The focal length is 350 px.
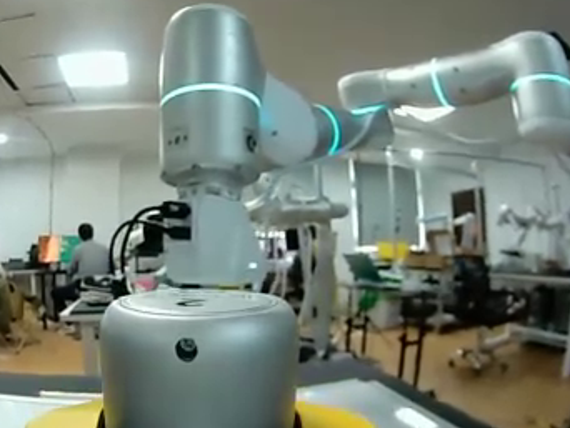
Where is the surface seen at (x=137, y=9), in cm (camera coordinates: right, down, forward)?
(-92.6, -147.5, 201.5)

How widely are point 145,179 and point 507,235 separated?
184.21 inches

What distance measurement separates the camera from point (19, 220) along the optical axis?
3819mm

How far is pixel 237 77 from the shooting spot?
31.2 centimetres

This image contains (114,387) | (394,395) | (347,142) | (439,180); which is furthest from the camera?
(439,180)

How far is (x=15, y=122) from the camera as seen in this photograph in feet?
10.249

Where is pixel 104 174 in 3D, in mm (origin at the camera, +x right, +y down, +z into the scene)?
(-2423, -597, 4343)

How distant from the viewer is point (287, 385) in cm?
7.7

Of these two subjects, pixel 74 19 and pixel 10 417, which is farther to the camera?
pixel 74 19

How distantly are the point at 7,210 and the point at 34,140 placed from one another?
1.075m

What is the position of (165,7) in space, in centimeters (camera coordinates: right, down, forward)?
(-73.7, -148.1, 207.4)

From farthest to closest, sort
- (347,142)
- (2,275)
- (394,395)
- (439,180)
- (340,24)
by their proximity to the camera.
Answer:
(439,180)
(2,275)
(340,24)
(347,142)
(394,395)

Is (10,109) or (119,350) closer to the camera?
(119,350)

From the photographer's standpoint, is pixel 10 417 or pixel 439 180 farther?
pixel 439 180

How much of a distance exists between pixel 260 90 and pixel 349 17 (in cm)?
250.3

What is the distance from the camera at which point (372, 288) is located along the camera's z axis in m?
2.196

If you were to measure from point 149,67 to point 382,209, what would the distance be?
11.998 feet

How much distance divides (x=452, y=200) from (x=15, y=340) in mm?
6130

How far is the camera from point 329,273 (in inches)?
86.91

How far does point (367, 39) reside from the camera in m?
2.660

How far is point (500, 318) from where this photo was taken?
2.545m

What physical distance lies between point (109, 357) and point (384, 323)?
165.97 inches

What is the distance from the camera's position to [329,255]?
2.218 m
